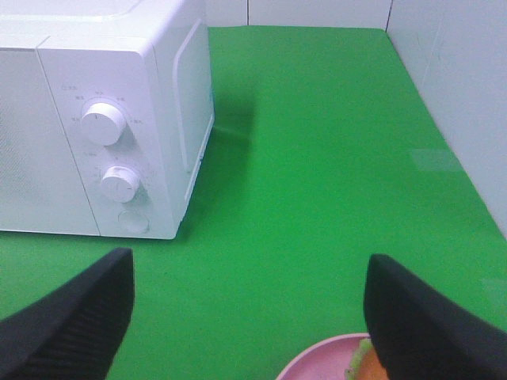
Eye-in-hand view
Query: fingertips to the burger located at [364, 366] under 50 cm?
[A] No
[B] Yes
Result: [B]
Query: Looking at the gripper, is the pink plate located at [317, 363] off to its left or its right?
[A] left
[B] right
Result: [B]
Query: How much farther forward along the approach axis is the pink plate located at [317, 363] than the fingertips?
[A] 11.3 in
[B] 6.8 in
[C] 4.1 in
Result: [B]
